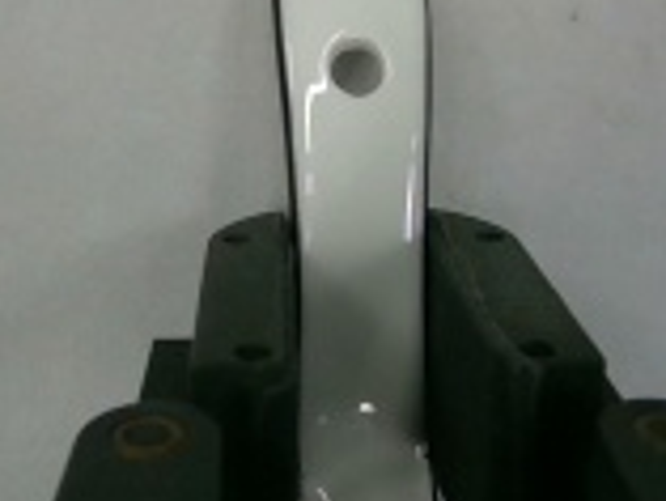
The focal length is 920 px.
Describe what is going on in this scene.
Two dark gripper fingers sit on either side of a shiny, pale strip that looks like a handle with a round hole in it. The background is a plain light grey surface. The picture is somewhat blurry.

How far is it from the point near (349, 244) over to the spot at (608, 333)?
approximately 4.2cm

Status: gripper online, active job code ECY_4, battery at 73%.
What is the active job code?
ECY_4

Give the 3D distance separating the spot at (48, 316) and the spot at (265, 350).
approximately 4.1cm

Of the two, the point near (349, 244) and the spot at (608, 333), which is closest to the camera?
the point near (349, 244)

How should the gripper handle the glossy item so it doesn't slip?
Grip it firmly from both sides.

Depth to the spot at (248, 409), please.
approximately 7.2cm

